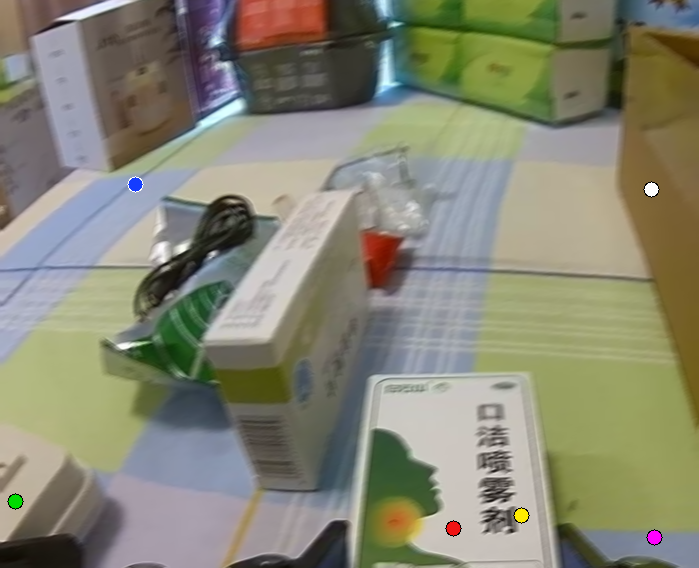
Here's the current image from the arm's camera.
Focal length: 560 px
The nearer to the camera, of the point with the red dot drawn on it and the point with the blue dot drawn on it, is the point with the red dot drawn on it.
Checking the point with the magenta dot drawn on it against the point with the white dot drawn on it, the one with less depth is the point with the magenta dot drawn on it.
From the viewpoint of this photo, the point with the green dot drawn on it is 170 mm away.
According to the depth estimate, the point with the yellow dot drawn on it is 124 mm from the camera.
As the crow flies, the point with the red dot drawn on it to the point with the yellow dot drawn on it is 17 mm.
